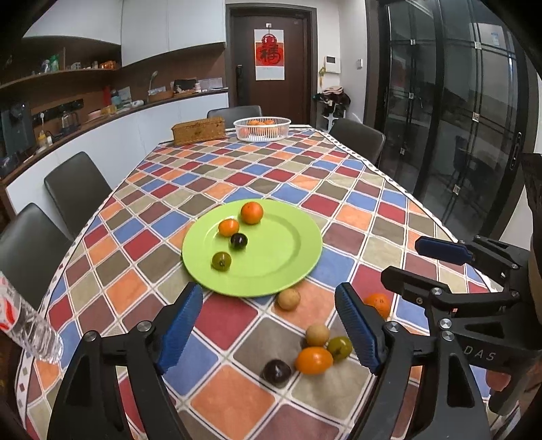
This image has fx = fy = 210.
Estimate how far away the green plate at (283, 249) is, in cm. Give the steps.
True span ≈ 21.5 cm
Edge pixels: (182, 248), (321, 248)
Apparent span = 321 − 182 = 139 px
Distance from the camera = focal length × true span / apparent span = 210 × 21.5 / 139 = 32.5 cm
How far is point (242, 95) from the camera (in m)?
2.00
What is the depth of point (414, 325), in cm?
20.7
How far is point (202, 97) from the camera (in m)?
1.58
